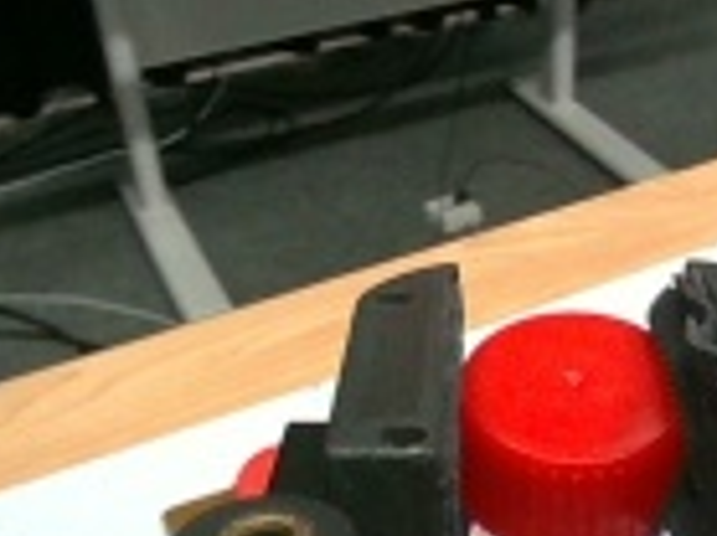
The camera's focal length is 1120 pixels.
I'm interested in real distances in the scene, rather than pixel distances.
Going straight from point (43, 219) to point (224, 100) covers 0.45 m.
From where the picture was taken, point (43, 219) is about 1.89 m away.
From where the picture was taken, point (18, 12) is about 2.10 m away.
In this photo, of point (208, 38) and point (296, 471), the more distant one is point (208, 38).
